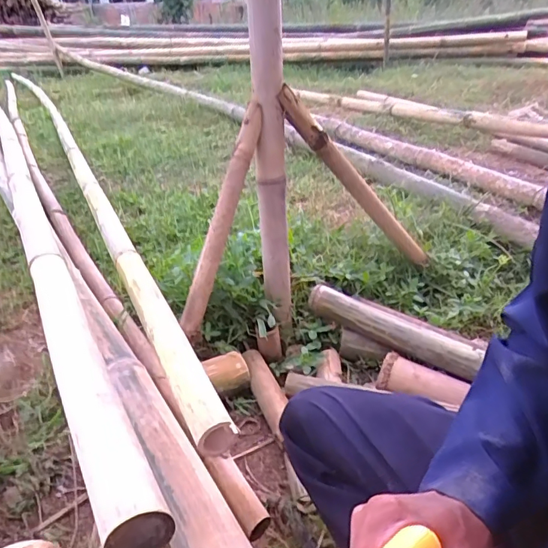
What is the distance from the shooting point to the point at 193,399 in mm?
533

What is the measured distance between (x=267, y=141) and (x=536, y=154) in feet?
4.496

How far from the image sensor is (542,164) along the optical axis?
5.511 feet

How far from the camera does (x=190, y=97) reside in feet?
7.210

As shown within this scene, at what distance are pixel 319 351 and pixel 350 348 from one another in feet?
0.212

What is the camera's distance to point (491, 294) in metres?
1.144

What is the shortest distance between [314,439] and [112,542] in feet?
0.849

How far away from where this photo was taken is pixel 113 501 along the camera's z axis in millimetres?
434

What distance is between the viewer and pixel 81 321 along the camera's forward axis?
0.702 m

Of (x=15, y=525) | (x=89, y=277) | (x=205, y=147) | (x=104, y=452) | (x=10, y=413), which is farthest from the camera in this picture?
(x=205, y=147)

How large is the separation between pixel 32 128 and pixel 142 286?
6.187 ft

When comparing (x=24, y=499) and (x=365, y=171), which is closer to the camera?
(x=24, y=499)

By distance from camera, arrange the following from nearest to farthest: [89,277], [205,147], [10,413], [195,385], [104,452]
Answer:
[104,452] < [195,385] < [10,413] < [89,277] < [205,147]

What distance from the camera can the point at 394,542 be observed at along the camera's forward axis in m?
0.279

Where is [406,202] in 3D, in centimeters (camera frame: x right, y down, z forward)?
(39.3, -21.2, 137.8)

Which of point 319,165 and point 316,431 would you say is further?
point 319,165

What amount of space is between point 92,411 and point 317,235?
805mm

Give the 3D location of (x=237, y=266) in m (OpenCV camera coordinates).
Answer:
(-0.075, -0.016, 0.968)

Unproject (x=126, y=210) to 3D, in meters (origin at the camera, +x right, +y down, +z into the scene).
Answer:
(-0.445, -0.191, 1.402)

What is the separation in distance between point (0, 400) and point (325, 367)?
60.0 centimetres

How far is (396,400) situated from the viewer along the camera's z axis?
1.916ft

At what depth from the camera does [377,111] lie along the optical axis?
216.2 centimetres
